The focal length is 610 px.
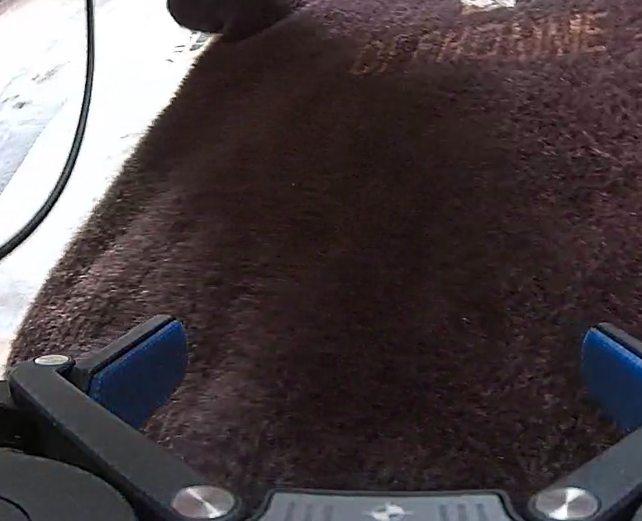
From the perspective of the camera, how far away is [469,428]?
0.19 meters

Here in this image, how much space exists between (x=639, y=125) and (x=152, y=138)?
0.949 ft

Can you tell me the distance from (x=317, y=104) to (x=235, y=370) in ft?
0.53

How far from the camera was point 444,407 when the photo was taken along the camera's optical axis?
0.638 ft

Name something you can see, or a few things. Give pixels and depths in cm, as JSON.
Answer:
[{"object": "sweater", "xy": [533, 153], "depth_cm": 24.3}]

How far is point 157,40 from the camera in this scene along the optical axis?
0.54 m

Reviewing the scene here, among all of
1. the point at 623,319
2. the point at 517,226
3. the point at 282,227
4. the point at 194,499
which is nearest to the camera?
the point at 194,499

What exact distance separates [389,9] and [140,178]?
190 mm

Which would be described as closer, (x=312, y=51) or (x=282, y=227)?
(x=282, y=227)

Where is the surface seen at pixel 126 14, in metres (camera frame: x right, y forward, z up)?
(-0.230, 0.645, 0.275)

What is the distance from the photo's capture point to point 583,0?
29.1 cm

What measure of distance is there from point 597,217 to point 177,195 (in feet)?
0.72

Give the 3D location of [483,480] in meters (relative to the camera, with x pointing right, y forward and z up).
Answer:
(0.047, 0.174, -0.068)

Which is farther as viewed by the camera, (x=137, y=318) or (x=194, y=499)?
(x=137, y=318)

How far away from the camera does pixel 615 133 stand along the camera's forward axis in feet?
0.76

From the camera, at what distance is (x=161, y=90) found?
462 millimetres

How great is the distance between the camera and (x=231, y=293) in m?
0.27

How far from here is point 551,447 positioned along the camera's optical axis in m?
0.17
